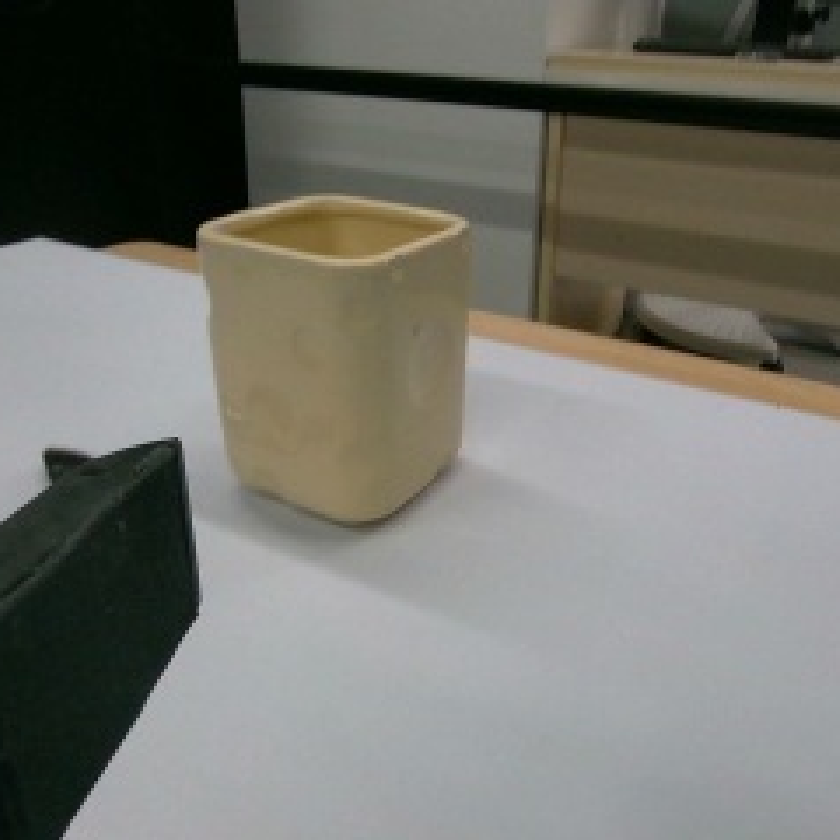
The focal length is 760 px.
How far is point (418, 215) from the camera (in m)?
0.307
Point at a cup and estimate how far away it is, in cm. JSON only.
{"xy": [334, 271], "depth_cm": 24.3}
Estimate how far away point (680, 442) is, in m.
0.369
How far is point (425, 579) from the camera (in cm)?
27.1
